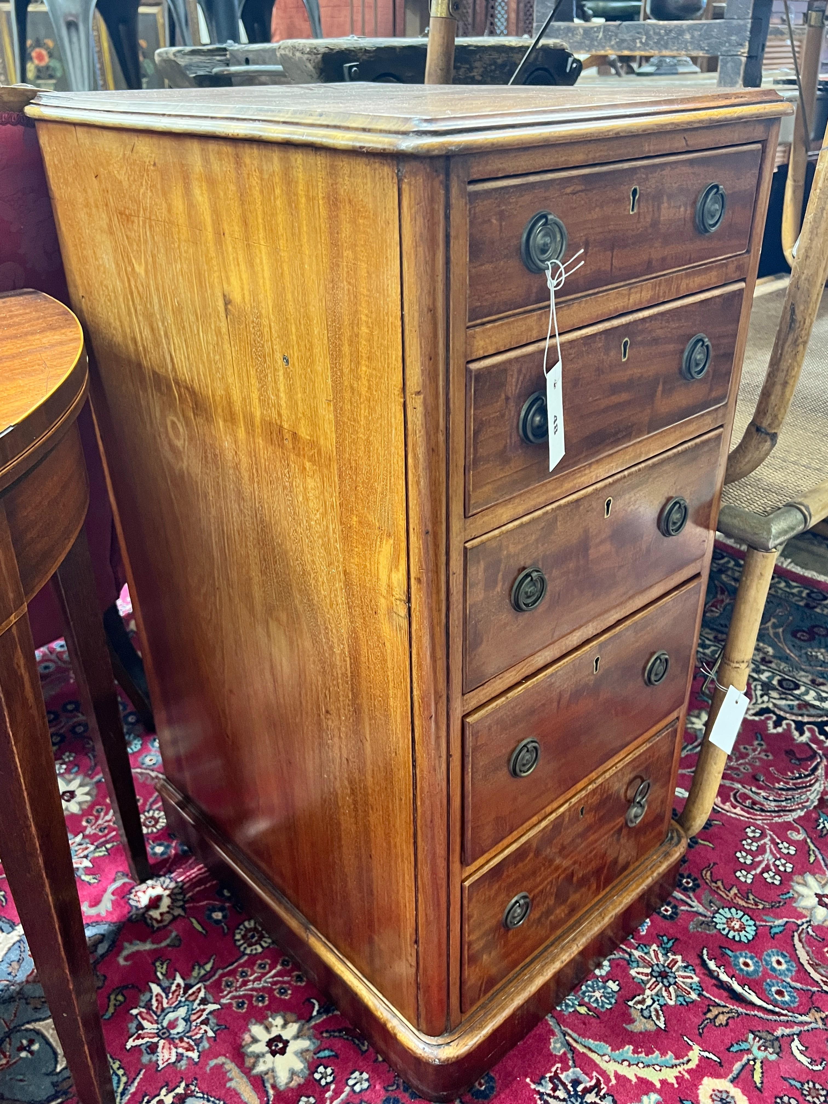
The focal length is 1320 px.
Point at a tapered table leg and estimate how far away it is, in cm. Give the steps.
Location: (98, 695)
Edge pixels: (82, 529), (141, 880)
Apparent span = √((141 − 82)² + (880 − 529)²) = 356 px
Physical span ≈ 37.3 cm
Distance = focal length × physical span ÷ apparent span = 1320 × 37.3 ÷ 356 = 138.3 cm
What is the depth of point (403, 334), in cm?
91.4
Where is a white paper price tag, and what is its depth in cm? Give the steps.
Location: (557, 369)
Edge pixels: (550, 470), (559, 261)
Apparent span = √((559 − 550)² + (470 − 261)²) = 209 px
Physical span ≈ 16.0 cm
Distance = focal length × physical span ÷ apparent span = 1320 × 16.0 ÷ 209 = 101.1 cm
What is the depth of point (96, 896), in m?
1.512
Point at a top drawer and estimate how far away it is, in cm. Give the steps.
Location: (607, 223)
Edge pixels: (470, 256), (755, 188)
Apparent span = √((755 − 470)² + (256 − 188)²) = 293 px
Physical span ≈ 22.1 cm
Distance = focal length × physical span ÷ apparent span = 1320 × 22.1 ÷ 293 = 99.6 cm
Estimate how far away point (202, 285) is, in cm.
107.4
